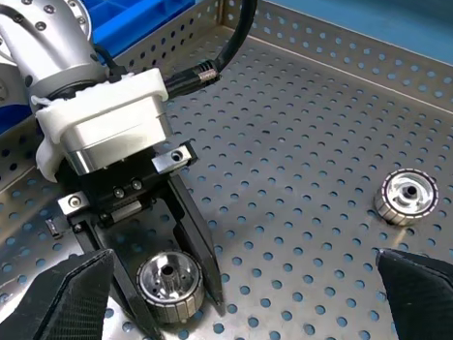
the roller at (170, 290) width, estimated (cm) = 3.4
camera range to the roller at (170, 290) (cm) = 20.8
